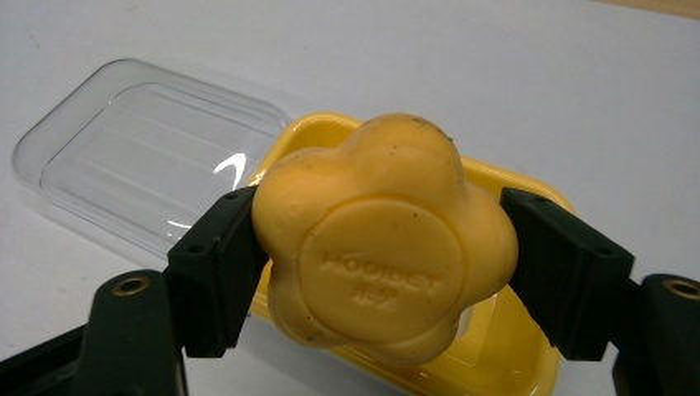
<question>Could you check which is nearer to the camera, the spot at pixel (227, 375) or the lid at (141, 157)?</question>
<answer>The spot at pixel (227, 375) is closer to the camera.</answer>
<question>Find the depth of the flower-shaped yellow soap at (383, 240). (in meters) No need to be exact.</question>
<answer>Approximately 0.07 m.</answer>
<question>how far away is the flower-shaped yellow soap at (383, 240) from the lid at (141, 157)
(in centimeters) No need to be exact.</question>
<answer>I'd say 19 cm.</answer>
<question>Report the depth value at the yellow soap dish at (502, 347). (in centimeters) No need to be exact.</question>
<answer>14 cm.</answer>
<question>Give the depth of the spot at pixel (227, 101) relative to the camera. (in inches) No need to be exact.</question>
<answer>I'd estimate 9 in.</answer>
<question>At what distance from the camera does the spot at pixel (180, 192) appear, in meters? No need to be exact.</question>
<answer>0.19 m.</answer>
